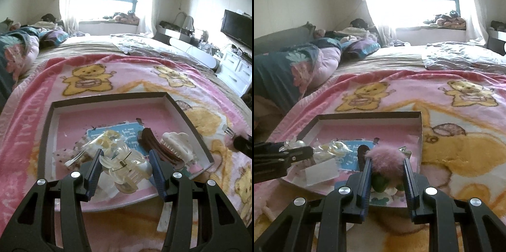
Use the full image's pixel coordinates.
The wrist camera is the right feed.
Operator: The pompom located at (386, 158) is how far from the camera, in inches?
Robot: 4.9 in
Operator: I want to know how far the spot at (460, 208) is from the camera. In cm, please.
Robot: 6.4 cm
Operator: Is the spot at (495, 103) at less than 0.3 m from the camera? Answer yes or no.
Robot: no
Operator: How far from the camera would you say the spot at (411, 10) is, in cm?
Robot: 215.4 cm
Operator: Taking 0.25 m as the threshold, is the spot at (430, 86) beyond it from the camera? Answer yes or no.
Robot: yes
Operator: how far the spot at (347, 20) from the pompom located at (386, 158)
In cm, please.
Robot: 301.1 cm
